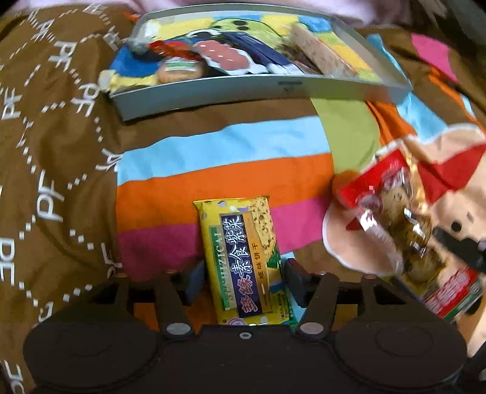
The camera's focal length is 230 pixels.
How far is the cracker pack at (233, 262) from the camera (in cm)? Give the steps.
True span ~ 4.7 cm
Opposite edges: (207, 268), (279, 254)
Span in pixels = sqrt((279 - 207)**2 + (268 - 254)**2) = 73 px
Distance from the camera = focal length * true span / span in pixels = 230 * 4.7 / 73 = 14.8 cm
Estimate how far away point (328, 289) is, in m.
0.085
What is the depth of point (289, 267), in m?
0.130
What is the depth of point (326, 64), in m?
0.207
